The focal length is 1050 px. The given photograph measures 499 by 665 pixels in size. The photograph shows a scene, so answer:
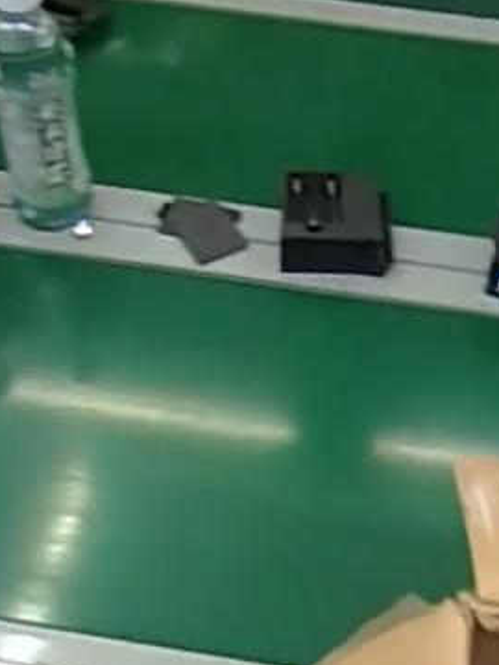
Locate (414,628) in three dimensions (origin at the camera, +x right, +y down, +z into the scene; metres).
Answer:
(0.066, 0.117, 0.425)

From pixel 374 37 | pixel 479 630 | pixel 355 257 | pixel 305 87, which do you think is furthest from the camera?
pixel 305 87

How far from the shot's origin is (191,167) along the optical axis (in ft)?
4.473

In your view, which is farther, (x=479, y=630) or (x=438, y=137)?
(x=438, y=137)

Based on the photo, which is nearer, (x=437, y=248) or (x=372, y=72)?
(x=437, y=248)

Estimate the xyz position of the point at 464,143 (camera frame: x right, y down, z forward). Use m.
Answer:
(0.256, -0.225, 1.213)

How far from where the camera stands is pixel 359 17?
43.17 inches

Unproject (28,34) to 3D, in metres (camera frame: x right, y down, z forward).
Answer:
(-0.167, -0.227, 0.791)

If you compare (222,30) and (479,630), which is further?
(222,30)

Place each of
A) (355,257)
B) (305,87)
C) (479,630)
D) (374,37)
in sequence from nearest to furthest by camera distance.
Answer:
(479,630), (355,257), (374,37), (305,87)

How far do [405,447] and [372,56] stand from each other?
836 millimetres

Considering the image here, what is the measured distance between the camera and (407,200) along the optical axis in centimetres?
130.5

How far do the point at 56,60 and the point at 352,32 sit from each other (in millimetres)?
424

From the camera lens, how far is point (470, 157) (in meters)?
1.232

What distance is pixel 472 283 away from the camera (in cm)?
83.9

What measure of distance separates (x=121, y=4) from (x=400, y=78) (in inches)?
12.61

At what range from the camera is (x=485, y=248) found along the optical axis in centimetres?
85.5

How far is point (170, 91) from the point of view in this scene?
1.272m

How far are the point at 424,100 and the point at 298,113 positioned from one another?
0.158 meters

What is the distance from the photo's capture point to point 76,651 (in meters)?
0.658

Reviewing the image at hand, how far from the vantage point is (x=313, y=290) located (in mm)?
847

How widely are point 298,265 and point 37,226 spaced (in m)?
0.220

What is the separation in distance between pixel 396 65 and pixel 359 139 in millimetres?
137
